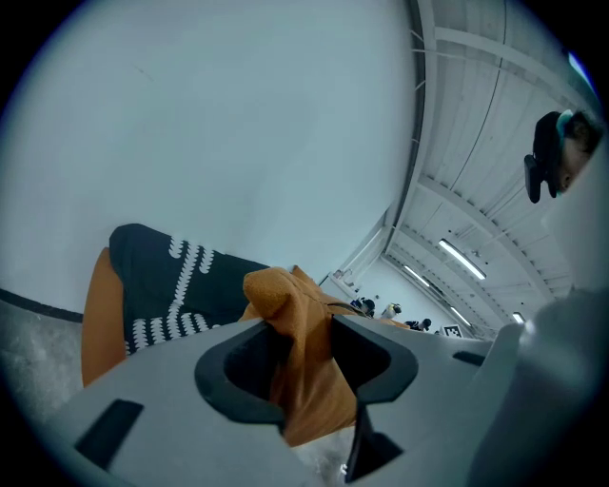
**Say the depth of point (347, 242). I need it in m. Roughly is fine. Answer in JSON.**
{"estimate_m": 1.64}

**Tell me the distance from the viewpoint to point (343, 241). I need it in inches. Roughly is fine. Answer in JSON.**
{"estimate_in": 61}

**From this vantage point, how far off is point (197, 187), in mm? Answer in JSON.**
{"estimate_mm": 389}

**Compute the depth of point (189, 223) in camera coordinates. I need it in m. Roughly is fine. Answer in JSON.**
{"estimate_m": 0.43}

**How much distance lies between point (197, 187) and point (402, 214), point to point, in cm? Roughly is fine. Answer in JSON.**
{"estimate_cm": 327}

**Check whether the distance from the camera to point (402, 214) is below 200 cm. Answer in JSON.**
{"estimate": false}

